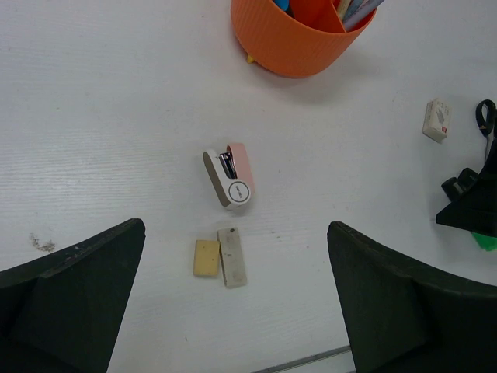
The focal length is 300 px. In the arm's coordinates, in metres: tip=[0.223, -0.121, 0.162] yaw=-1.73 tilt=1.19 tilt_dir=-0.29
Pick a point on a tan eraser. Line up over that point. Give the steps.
Tan eraser: at (206, 257)
Going straight down, the gripper lands at: (189, 251)
Offset right in the picture ≈ 0.014 m
Offset up in the picture ≈ -0.006 m
Picture right, in the arm's axes = (cos(yaw), sin(yaw)) = (cos(-1.73), sin(-1.73)) = (-0.159, -0.987)
Picture up, in the arm's axes = (-sin(yaw), cos(yaw)) = (0.987, -0.159)
Move = offset right × picture right + offset up × picture up = 0.014 × (-0.159, -0.987) + (-0.006) × (0.987, -0.159) = (-0.008, -0.013) m
New position = tip + move = (0.223, -0.121) + (-0.008, -0.013) = (0.215, -0.134) m
Distance to move = √((-0.008)² + (-0.013)²) = 0.015 m
Lined up before the move (within 0.02 m)? 0.015 < 0.02, so yes
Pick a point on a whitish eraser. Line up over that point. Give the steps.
Whitish eraser: at (232, 256)
Going straight down, the gripper lands at: (189, 251)
Offset right in the picture ≈ 0.040 m
Offset up in the picture ≈ -0.005 m
Picture right, in the arm's axes = (cos(yaw), sin(yaw)) = (cos(-1.73), sin(-1.73)) = (-0.159, -0.987)
Picture up, in the arm's axes = (-sin(yaw), cos(yaw)) = (0.987, -0.159)
Move = offset right × picture right + offset up × picture up = 0.040 × (-0.159, -0.987) + (-0.005) × (0.987, -0.159) = (-0.011, -0.039) m
New position = tip + move = (0.223, -0.121) + (-0.011, -0.039) = (0.212, -0.160) m
Distance to move = √((-0.011)² + (-0.039)²) = 0.041 m
Lined up before the move (within 0.02 m)? 0.041 ≥ 0.02, so no
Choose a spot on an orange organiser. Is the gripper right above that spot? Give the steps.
Orange organiser: at (299, 35)
Going straight down, the gripper lands at: (189, 251)
Offset right in the picture ≈ 0.081 m
Offset up in the picture ≈ 0.200 m
Picture right, in the arm's axes = (cos(yaw), sin(yaw)) = (cos(-1.73), sin(-1.73)) = (-0.159, -0.987)
Picture up, in the arm's axes = (-sin(yaw), cos(yaw)) = (0.987, -0.159)
Move = offset right × picture right + offset up × picture up = 0.081 × (-0.159, -0.987) + 0.200 × (0.987, -0.159) = (0.185, -0.112) m
New position = tip + move = (0.223, -0.121) + (0.185, -0.112) = (0.408, -0.233) m
Distance to move = √(0.185² + (-0.112)²) = 0.216 m
Lined up (within 0.02 m)? 0.216 ≥ 0.02, so no
